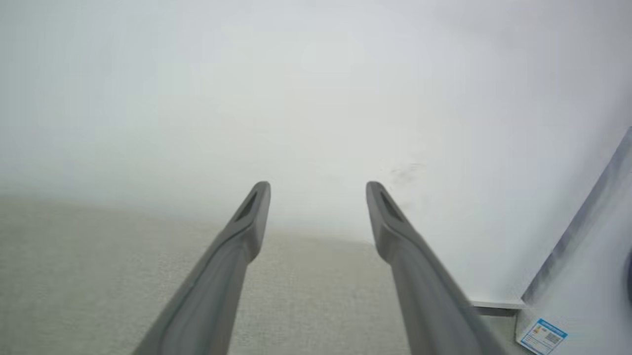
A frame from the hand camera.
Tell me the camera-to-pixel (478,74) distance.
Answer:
Depth: 52.5 centimeters.
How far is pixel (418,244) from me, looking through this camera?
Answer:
That's 7.3 centimeters.
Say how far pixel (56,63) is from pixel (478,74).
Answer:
Approximately 92.7 centimeters.
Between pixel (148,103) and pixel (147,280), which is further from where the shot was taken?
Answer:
The farther one is pixel (148,103).
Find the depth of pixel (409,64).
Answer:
51.4 centimeters or so.
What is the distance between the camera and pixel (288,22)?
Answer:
About 48.1 centimeters.
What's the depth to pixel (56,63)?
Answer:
It's about 49.1 centimeters away.
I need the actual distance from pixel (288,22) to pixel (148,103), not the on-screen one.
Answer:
They're about 35.2 centimeters apart.
